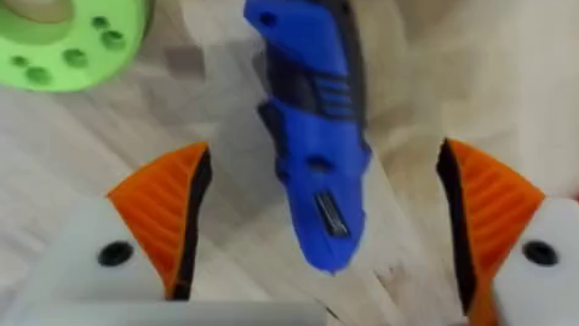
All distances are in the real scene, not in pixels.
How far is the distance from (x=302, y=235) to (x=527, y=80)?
0.549 feet

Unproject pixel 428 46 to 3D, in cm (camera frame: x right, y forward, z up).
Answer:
(7.4, 23.0, 6.2)

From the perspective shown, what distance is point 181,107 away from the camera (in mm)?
243

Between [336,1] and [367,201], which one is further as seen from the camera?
[367,201]

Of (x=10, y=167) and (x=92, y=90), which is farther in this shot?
(x=10, y=167)

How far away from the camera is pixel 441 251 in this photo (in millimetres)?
383

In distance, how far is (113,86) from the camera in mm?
229

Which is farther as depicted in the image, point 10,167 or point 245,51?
point 10,167

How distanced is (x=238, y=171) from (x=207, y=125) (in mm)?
42

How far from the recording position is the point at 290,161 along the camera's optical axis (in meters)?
0.235

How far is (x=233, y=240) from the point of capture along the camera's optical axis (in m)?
0.335

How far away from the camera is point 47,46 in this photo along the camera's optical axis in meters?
0.187

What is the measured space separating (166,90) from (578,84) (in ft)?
0.803

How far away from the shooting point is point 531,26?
0.744 ft

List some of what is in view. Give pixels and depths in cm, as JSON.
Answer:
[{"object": "screwdriver", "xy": [314, 110], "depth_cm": 20.8}]

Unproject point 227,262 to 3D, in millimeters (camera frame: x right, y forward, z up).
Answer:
(-48, 354, -77)

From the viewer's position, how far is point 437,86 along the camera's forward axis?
25.2 cm

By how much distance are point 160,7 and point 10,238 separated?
20.1cm
